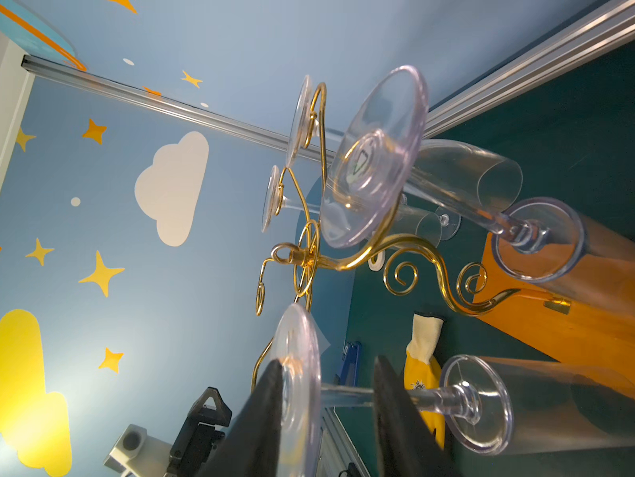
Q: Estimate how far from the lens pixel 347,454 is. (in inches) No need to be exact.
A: approx. 28 in
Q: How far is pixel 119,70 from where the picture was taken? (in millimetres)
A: approx. 617 mm
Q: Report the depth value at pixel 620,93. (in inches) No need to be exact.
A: approx. 11 in
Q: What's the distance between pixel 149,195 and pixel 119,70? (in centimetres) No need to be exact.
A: approx. 29 cm
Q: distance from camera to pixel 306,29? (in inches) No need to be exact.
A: approx. 16 in
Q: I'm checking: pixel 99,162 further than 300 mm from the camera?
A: yes
